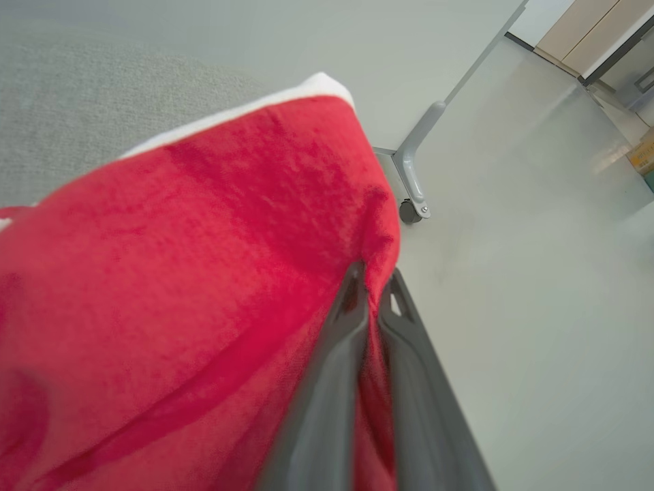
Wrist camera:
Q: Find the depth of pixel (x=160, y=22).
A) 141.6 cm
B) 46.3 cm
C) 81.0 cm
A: B
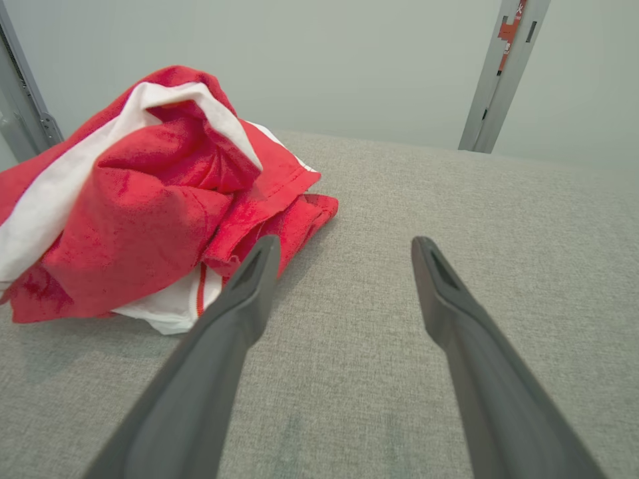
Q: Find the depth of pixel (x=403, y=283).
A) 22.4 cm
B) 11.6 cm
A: A
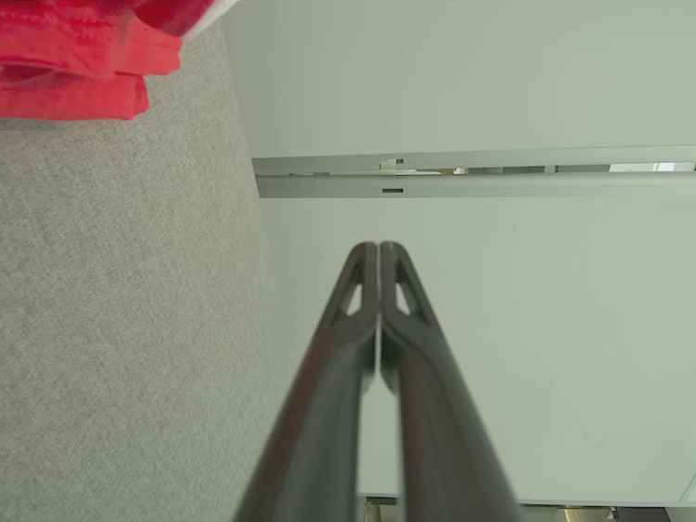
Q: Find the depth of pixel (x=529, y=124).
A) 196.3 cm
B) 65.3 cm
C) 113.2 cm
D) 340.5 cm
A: B
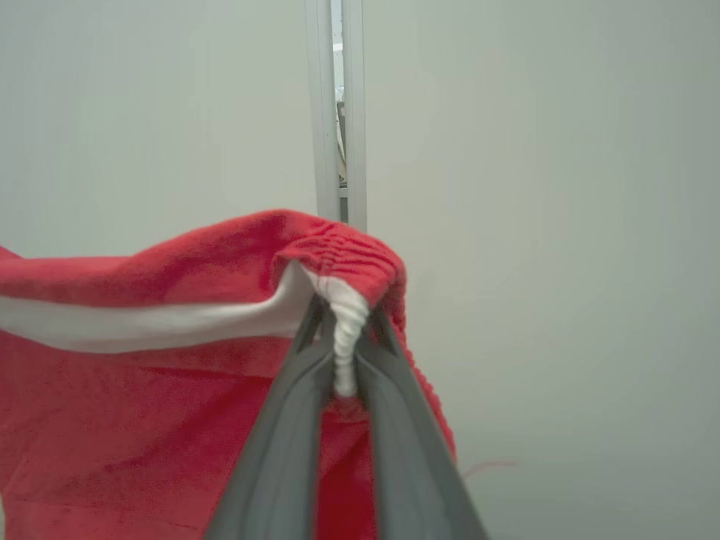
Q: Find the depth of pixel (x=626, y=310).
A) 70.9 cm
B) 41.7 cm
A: B
